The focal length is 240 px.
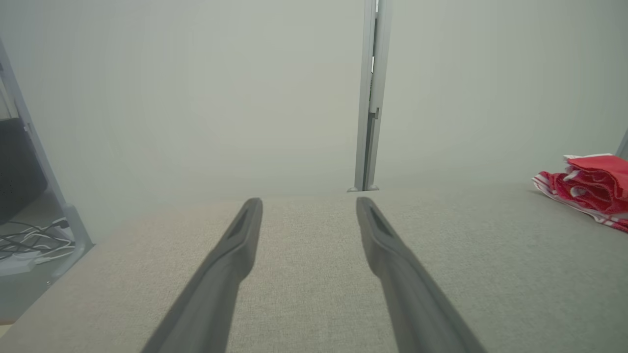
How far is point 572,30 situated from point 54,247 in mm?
1869

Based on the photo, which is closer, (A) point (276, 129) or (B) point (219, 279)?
(B) point (219, 279)

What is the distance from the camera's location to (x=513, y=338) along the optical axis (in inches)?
8.10

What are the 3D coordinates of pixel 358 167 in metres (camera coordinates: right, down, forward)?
(0.143, -0.069, 0.801)

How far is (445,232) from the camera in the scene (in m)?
0.346

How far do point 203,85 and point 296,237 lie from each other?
0.539 m

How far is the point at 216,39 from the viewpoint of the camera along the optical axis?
1.974ft

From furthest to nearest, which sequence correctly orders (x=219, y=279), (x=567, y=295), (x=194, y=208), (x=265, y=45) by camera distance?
(x=265, y=45) > (x=194, y=208) > (x=567, y=295) > (x=219, y=279)

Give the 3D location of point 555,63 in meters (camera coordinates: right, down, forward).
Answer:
(0.743, -0.388, 0.704)

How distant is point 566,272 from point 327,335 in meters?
0.291

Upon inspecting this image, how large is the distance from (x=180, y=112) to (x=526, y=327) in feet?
2.651

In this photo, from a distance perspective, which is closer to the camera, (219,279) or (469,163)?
(219,279)

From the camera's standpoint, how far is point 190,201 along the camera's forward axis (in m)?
0.782

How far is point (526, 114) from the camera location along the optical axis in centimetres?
76.8

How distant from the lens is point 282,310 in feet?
0.771

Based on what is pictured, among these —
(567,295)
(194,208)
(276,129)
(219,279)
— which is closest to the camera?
(219,279)

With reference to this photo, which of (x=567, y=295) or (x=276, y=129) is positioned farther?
(x=276, y=129)

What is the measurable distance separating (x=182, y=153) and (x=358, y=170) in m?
0.555

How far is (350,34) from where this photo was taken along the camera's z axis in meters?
0.633

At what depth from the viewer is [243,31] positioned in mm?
601

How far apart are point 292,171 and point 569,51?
935mm

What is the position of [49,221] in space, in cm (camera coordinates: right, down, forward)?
(-94.7, 12.0, 80.2)

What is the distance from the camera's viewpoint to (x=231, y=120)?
691mm
